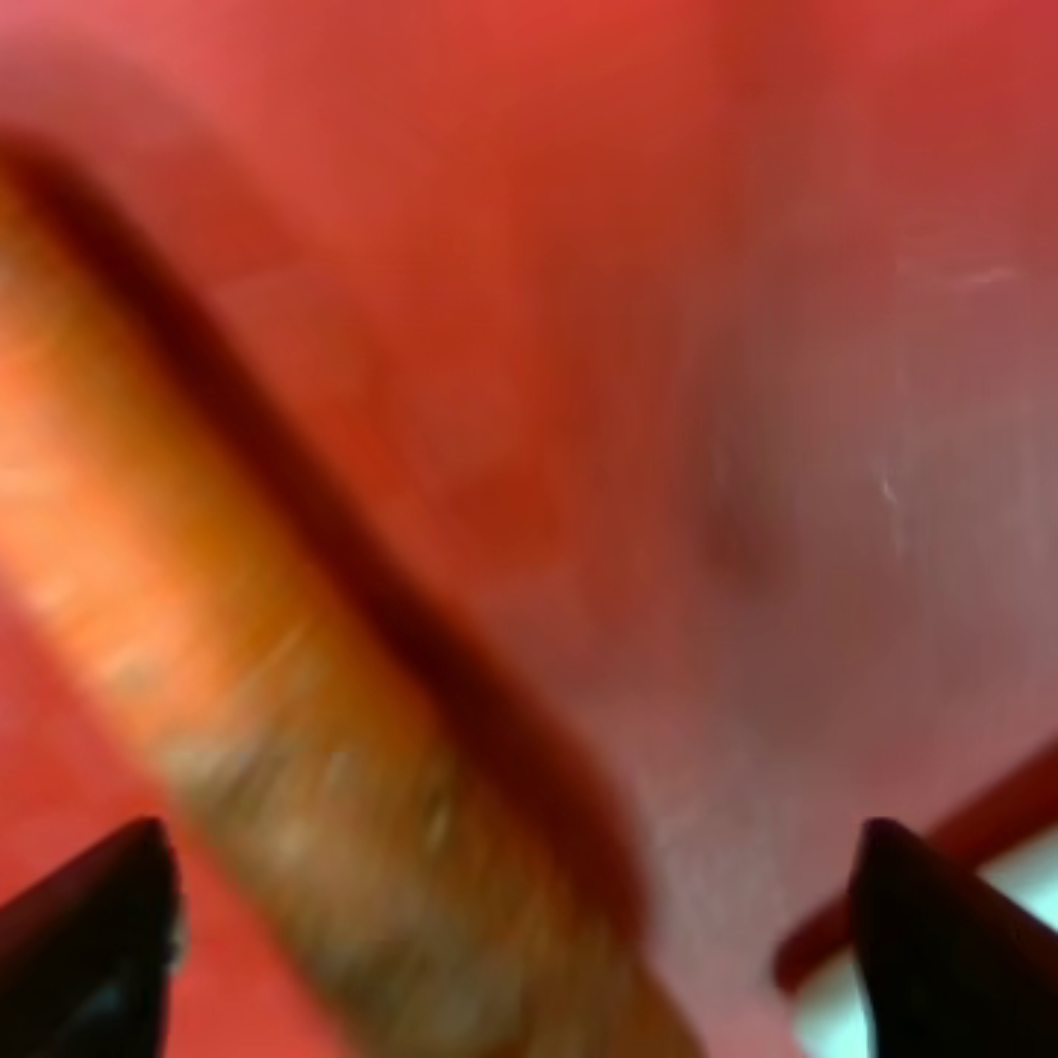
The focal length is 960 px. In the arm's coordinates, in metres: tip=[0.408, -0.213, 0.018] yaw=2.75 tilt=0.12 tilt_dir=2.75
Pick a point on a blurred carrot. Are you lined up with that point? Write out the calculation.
Blurred carrot: pixel (201, 648)
Spot straight below the gripper: (507, 842)
Error right in the picture ≈ -0.026 m
Error up in the picture ≈ 0.027 m
Picture right, in the arm's axes = (cos(yaw), sin(yaw)) = (cos(2.75), sin(2.75)) = (-0.924, 0.382)
Picture up, in the arm's axes = (-sin(yaw), cos(yaw)) = (-0.382, -0.924)
Move = error right * picture right + error up * picture up = -0.026 * (-0.924, 0.382) + 0.027 * (-0.382, -0.924) = (0.014, -0.035) m
New position = tip + move = (0.408, -0.213) + (0.014, -0.035) = (0.422, -0.248) m
Distance to move = sqrt(0.014^2 + (-0.035)^2) = 0.038 m
Lined up (within 0.02 m)? 0.038 >= 0.02, so no
